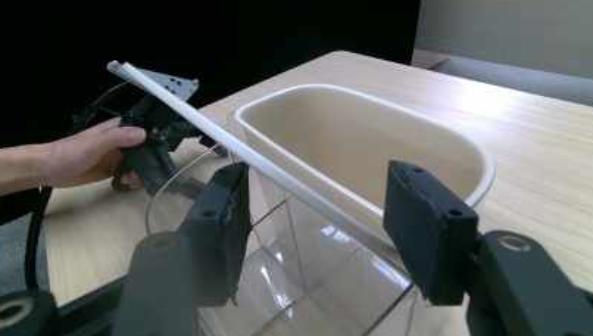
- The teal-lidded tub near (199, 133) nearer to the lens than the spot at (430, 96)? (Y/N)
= not visible
